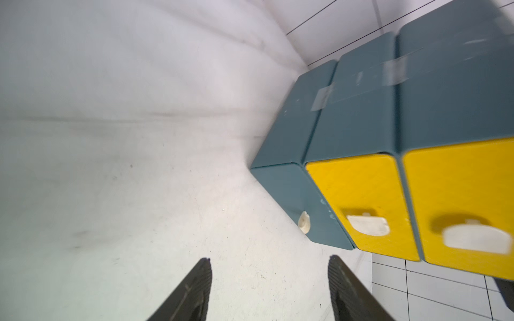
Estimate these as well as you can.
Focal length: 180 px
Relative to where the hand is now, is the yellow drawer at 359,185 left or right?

Pretty sure it's right.

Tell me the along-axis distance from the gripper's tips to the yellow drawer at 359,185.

That'd be 70 mm.

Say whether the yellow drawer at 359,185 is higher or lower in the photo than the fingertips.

The yellow drawer at 359,185 is higher in the photo.

